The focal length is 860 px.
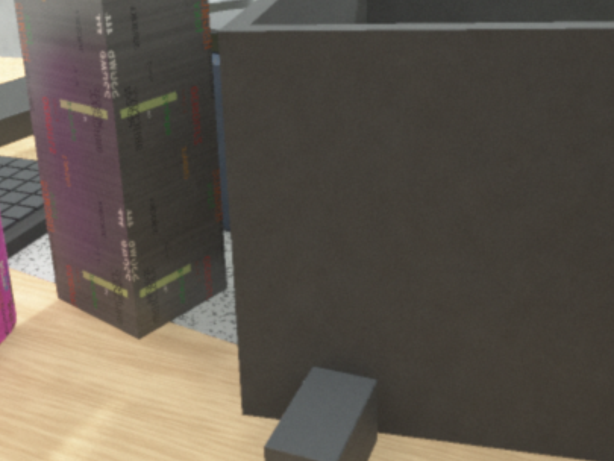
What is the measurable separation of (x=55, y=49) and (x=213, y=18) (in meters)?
0.147

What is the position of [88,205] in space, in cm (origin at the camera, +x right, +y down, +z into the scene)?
(-10.9, -1.2, 42.1)

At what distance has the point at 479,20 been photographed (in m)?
0.673

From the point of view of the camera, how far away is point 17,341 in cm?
43.4

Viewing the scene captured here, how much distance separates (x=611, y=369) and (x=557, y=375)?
19mm

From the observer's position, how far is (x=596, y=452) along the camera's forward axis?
14.00 inches

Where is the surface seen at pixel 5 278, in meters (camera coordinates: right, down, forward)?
(-0.152, 0.025, 0.422)

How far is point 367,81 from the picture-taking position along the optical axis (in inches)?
12.10

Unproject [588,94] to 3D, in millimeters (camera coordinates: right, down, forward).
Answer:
(93, -45, 297)

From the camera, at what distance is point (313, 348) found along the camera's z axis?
360mm

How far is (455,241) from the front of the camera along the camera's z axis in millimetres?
328

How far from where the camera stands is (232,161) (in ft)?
1.083

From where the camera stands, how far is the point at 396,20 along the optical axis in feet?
2.242

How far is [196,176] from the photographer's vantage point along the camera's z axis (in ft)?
1.435
